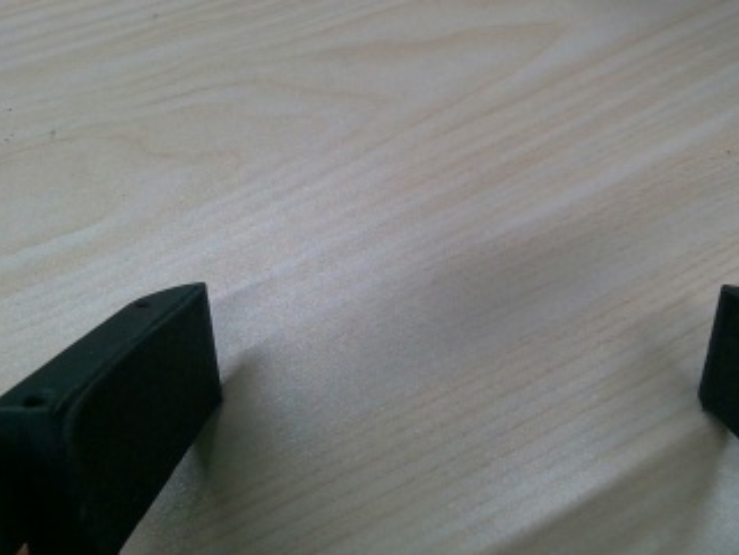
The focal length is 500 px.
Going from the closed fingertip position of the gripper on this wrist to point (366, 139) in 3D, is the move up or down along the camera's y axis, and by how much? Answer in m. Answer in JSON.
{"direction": "up", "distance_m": 0.051}

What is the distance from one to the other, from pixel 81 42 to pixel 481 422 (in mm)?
190

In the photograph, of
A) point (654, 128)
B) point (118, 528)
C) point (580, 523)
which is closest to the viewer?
point (118, 528)

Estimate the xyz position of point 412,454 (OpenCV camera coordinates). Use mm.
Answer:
(10, 41, 116)

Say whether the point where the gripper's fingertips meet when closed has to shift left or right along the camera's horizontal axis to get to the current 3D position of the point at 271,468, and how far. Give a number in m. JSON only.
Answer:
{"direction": "left", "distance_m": 0.042}

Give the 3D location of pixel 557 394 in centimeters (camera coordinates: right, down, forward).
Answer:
(4.6, 2.9, 11.9)

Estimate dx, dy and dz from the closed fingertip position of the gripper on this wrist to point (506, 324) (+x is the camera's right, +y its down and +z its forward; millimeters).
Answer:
(16, 5, 16)

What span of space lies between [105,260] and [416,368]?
92mm

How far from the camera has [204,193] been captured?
15.4 centimetres

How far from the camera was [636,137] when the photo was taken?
0.505ft

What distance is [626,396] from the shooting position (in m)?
0.118

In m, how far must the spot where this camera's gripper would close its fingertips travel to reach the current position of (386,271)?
0.031

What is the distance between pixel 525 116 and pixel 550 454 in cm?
10.5

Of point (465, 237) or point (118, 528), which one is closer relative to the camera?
point (118, 528)

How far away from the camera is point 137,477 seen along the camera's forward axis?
74mm

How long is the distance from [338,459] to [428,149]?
95 millimetres

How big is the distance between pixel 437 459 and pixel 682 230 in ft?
0.315

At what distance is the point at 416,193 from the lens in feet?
0.490

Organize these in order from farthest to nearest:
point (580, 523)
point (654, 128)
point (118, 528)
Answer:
point (654, 128), point (580, 523), point (118, 528)

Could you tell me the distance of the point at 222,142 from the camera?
163 mm

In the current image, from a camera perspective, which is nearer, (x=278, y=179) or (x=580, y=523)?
(x=580, y=523)

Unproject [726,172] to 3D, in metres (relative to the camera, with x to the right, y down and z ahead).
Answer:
(0.111, -0.033, 0.145)

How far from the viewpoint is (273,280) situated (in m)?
0.139

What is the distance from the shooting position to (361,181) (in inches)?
6.00

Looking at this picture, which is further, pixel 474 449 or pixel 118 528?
pixel 474 449

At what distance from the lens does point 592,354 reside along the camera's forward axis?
0.123 m

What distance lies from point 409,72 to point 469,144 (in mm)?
37
